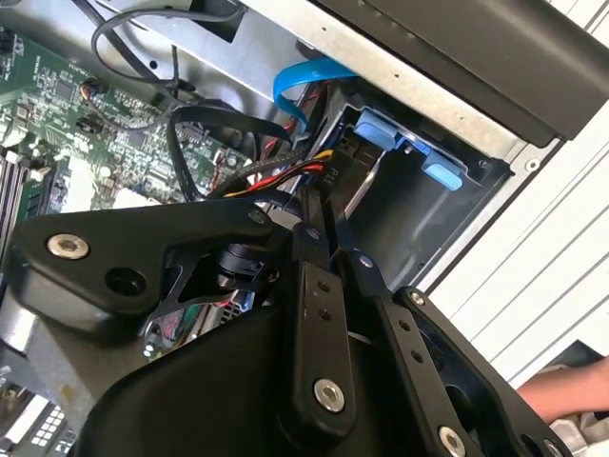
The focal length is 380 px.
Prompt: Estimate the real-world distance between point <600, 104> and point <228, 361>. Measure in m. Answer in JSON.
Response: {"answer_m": 0.143}

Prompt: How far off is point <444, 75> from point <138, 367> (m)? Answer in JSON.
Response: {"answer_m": 0.122}

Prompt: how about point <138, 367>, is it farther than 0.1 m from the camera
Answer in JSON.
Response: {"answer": false}

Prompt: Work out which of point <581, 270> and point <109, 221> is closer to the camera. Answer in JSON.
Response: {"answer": "point <109, 221>"}

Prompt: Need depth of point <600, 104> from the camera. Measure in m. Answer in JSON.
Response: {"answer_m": 0.126}

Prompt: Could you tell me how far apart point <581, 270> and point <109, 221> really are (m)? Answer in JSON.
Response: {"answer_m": 0.407}

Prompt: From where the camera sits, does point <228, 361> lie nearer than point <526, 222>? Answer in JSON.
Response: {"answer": true}

